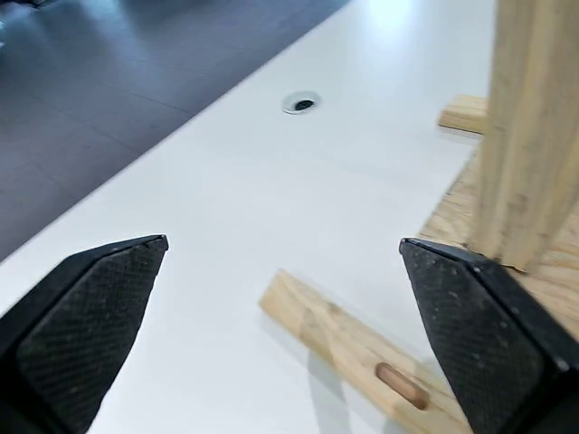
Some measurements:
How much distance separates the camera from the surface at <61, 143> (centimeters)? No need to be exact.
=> 130 centimeters.
